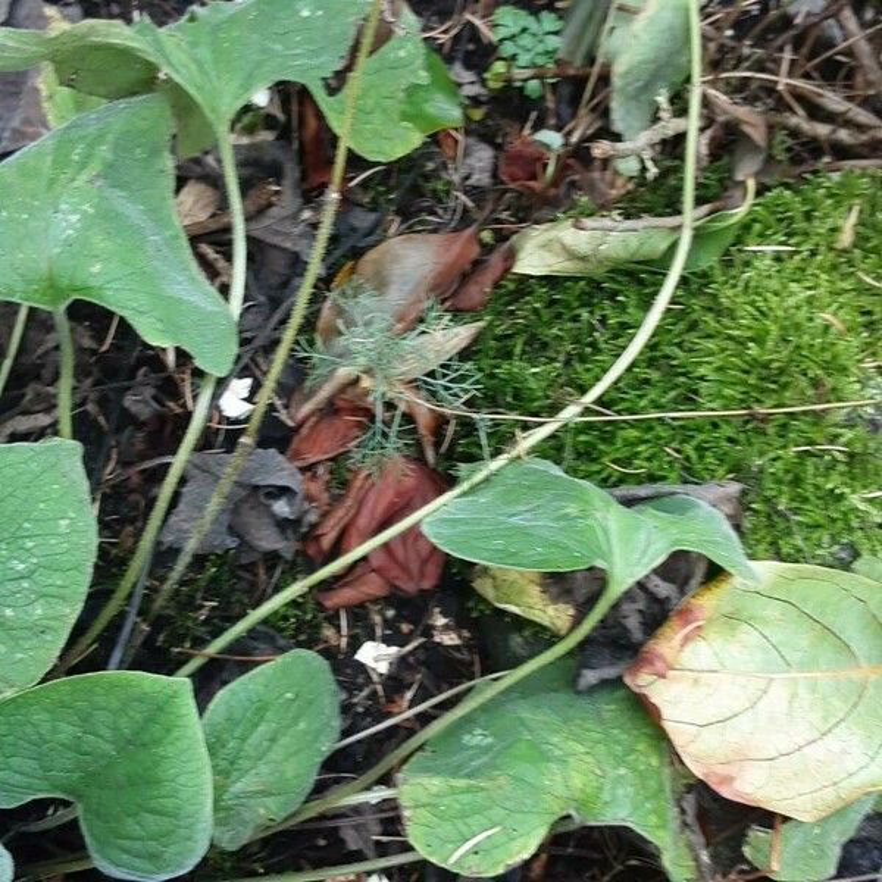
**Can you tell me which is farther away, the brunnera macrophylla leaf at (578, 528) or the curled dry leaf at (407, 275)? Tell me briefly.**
The curled dry leaf, I'd say.

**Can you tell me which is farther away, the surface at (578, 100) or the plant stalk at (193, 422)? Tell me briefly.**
The surface at (578, 100), I'd say.

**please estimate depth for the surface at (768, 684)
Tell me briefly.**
Depth: 51.4 centimeters.

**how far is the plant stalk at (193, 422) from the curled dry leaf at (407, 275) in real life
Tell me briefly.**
I'd say 10.5 centimeters.

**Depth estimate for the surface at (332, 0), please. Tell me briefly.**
54.7 centimeters or so.

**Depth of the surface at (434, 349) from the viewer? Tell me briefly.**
58.1 centimeters from the camera.

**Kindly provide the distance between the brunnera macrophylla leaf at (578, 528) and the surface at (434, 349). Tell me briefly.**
About 11.5 centimeters.

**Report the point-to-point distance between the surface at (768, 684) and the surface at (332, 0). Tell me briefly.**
It comes to 27.6 centimeters.

